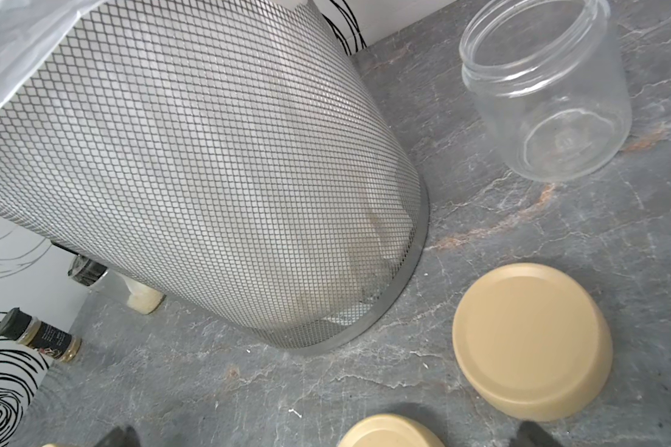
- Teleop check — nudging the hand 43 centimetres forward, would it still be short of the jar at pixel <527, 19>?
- no
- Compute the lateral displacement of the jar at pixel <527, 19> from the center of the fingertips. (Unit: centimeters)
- 13.0 centimetres to the right
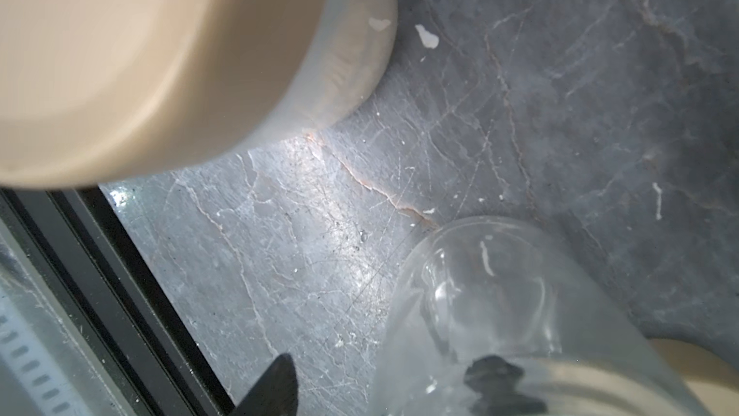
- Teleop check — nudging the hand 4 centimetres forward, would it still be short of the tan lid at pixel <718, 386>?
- no
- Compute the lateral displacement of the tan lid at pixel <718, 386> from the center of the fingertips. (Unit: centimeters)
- 13.4 centimetres to the right
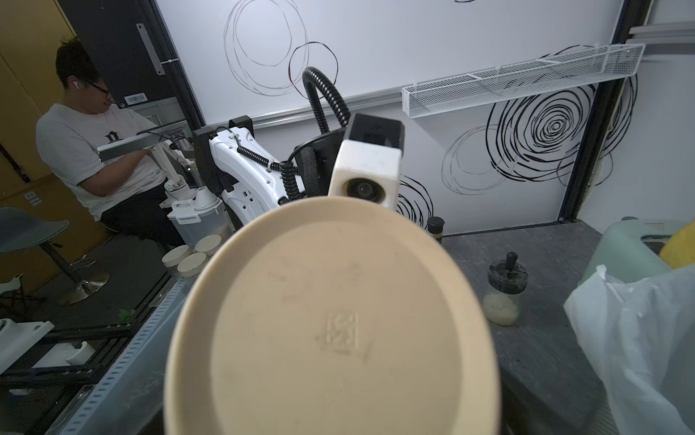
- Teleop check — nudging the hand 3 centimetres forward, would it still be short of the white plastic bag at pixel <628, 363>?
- yes
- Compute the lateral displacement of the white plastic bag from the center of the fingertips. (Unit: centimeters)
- 18.8 centimetres to the right
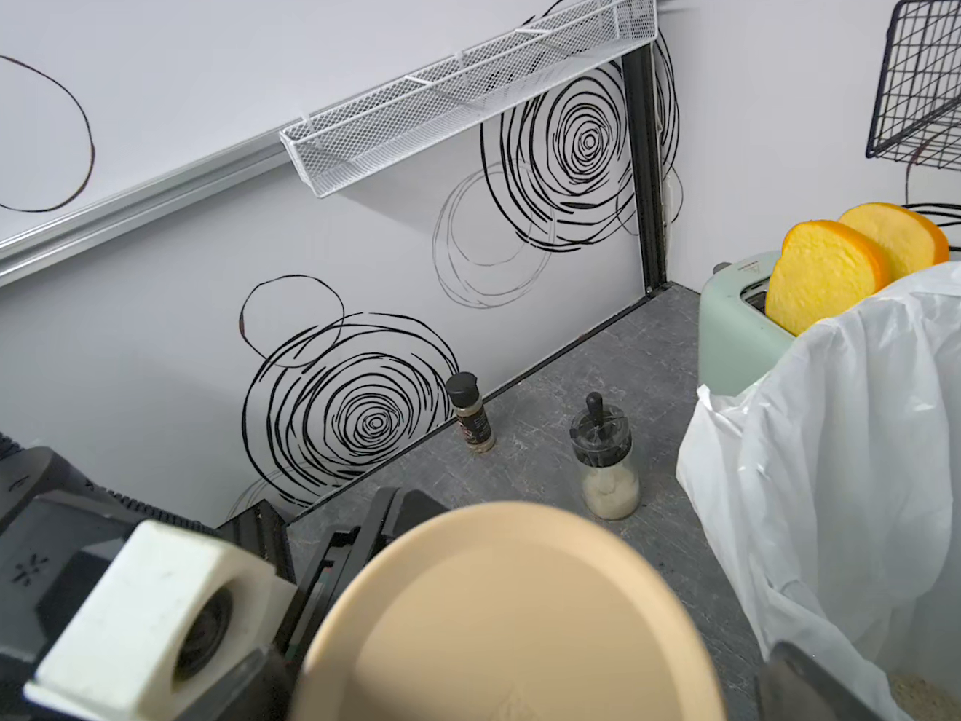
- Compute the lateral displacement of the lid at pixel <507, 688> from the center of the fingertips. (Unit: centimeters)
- 0.4 centimetres to the left
